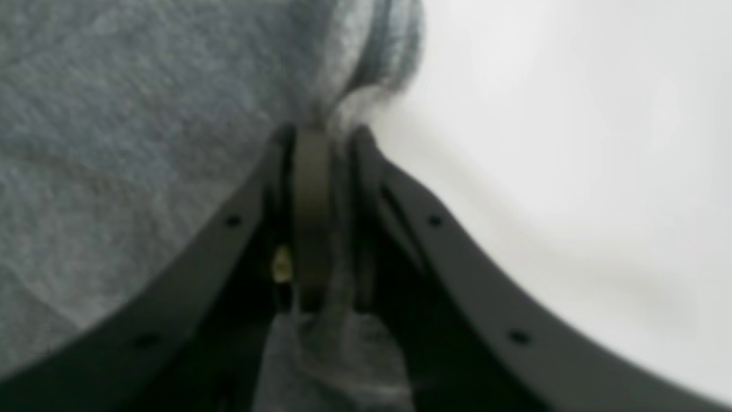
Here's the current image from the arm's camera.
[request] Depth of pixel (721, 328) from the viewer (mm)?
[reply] 104 mm
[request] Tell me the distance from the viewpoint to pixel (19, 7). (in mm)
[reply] 123 mm
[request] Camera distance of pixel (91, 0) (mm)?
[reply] 120 mm
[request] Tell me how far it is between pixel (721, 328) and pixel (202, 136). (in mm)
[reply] 134 mm
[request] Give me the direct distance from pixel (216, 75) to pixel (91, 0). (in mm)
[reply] 45 mm
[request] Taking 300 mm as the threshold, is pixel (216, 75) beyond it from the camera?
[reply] no
